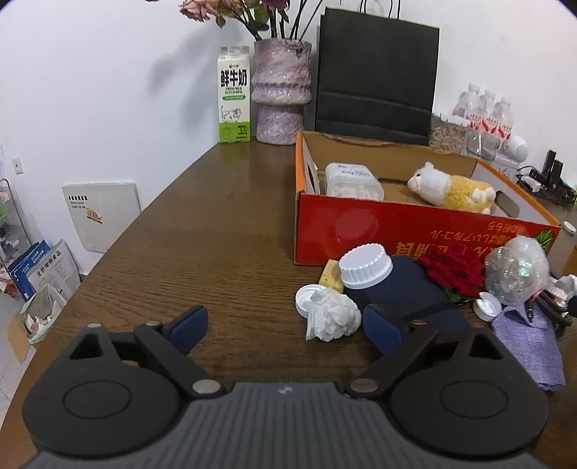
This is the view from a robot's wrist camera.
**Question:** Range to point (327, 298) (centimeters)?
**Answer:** Roughly 18.0 centimeters.

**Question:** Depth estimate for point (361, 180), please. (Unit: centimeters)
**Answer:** Point (361, 180) sits about 30.8 centimeters away.

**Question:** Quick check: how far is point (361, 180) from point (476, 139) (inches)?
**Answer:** It comes to 18.1 inches.

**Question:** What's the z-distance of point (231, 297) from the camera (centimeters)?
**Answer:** I'd say 21.2 centimeters.

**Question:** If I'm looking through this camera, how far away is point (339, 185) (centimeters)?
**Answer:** 30.4 centimeters.

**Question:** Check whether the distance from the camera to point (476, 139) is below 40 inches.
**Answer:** Yes.

